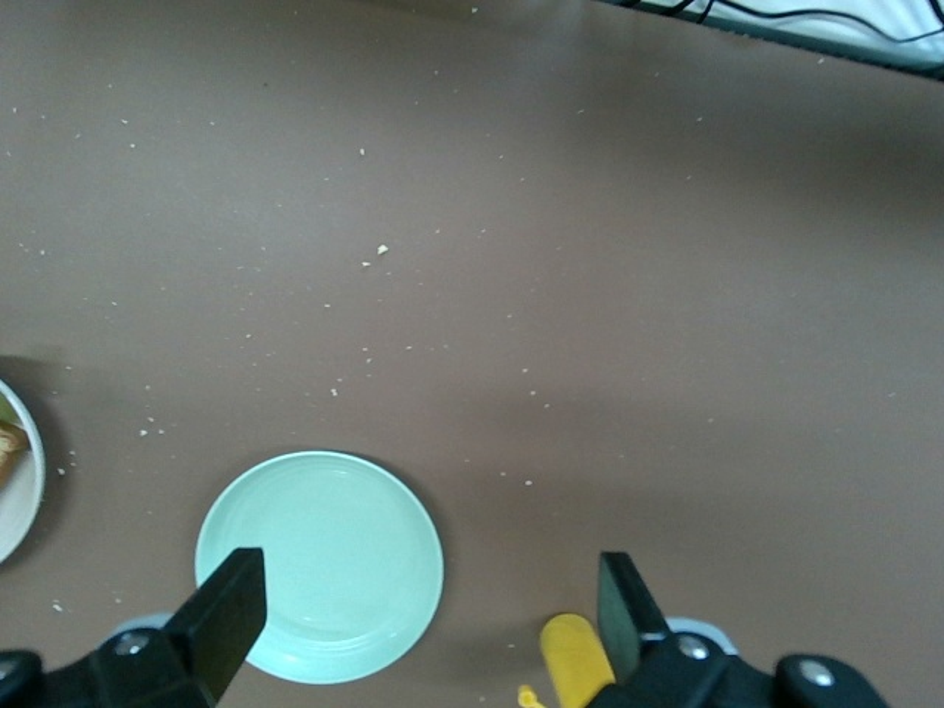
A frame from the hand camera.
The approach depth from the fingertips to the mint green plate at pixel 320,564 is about 30 cm.
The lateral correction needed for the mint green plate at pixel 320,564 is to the left.
